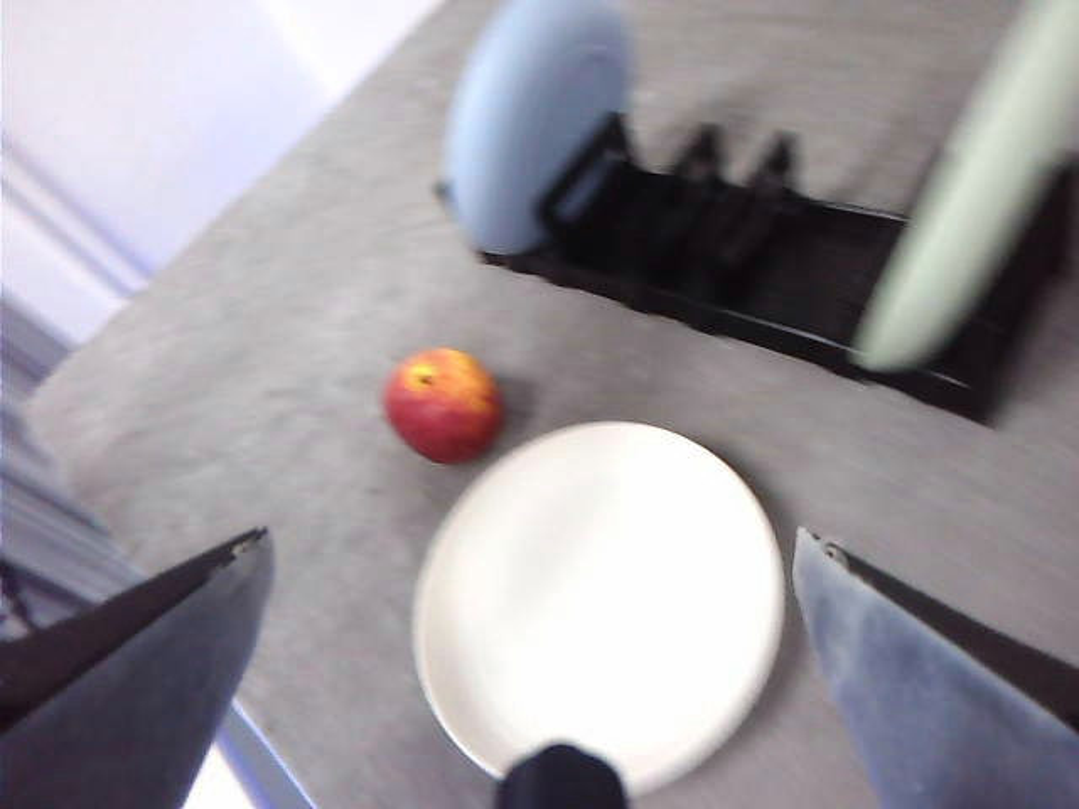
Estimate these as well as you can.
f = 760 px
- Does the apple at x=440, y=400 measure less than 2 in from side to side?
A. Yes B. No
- B.
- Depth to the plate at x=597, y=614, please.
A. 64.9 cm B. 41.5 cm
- B.
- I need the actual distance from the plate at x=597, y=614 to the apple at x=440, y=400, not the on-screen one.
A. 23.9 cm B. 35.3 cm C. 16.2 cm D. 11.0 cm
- C.
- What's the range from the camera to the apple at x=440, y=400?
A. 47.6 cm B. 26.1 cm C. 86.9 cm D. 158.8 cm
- A.
